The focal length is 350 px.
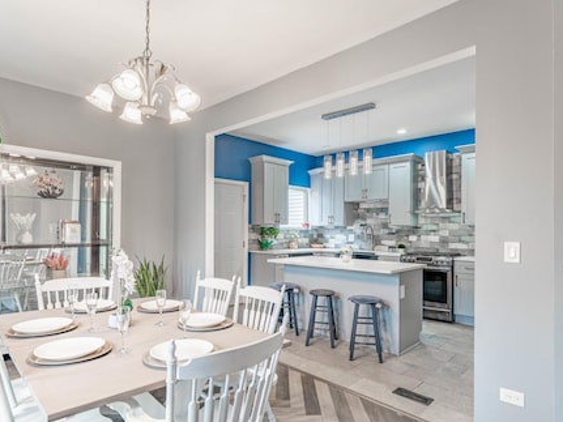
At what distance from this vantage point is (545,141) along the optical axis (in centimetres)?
201

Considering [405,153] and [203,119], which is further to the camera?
[405,153]

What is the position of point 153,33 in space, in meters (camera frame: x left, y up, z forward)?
(1.00, 1.37, 2.77)

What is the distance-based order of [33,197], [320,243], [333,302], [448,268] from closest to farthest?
[33,197], [333,302], [448,268], [320,243]

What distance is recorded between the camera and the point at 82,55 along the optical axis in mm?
3090

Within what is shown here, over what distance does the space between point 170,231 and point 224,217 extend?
3.52ft

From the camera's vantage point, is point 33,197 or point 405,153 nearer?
point 33,197

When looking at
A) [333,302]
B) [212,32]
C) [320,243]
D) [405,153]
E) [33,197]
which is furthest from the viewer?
[320,243]

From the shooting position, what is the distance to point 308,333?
149 inches

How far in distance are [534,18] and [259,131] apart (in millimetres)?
3862

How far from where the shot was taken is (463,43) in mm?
2361

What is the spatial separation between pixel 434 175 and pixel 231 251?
3.35m

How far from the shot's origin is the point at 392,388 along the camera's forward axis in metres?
2.76

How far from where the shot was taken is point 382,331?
3.63 m

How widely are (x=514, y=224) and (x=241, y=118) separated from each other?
273cm

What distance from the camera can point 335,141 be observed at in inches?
248

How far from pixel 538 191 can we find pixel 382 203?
454cm

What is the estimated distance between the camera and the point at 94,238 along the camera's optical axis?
148 inches

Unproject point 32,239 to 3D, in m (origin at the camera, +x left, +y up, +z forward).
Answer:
(2.49, -0.29, 3.35)

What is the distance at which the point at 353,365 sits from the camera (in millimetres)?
3232

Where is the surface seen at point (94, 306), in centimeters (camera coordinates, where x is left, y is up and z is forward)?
(105, -54, 186)

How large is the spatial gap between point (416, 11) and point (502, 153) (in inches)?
45.9

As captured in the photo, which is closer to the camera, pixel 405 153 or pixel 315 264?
pixel 315 264
